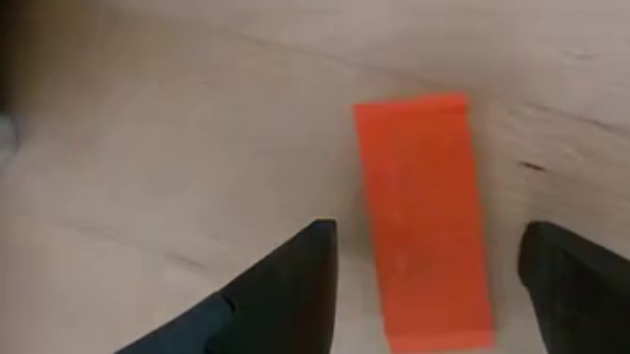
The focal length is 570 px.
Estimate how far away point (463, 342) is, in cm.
10.6
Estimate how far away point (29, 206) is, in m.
0.118
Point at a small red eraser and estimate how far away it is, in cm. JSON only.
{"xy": [415, 136], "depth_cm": 10.3}
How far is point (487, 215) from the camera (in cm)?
10.5
